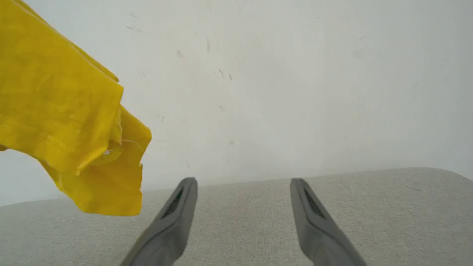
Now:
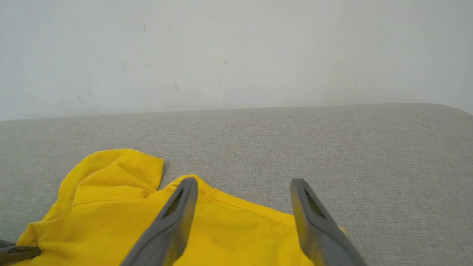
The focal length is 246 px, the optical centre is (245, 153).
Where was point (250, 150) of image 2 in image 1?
[256, 222]
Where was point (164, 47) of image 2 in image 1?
[178, 133]
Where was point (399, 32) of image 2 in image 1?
[380, 109]
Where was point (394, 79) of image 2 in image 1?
[384, 147]
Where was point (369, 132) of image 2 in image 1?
[365, 198]
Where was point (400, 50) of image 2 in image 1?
[384, 124]
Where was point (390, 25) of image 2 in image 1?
[371, 104]
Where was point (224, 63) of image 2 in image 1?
[230, 143]
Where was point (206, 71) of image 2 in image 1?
[215, 151]
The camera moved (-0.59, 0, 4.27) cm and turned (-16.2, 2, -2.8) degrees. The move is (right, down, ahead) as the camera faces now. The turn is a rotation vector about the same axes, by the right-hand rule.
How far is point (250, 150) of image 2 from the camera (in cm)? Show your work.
Same point in image 1: (256, 222)
Lens distortion: small
Without the rotation = (256, 222) rotated by (16.2, -2, 2.8) degrees = (246, 151)
Shift in x = 246 − 250 = -4 px, too small to triangulate
Estimated depth ≈ 33.5 cm
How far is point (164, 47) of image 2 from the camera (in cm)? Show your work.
Same point in image 1: (178, 133)
Lens distortion: small
Without the rotation = (178, 133) rotated by (16.2, -2, 2.8) degrees = (167, 55)
Shift in y = 55 − 47 = 8 px, too small to triangulate
Estimated depth ≈ 51.6 cm
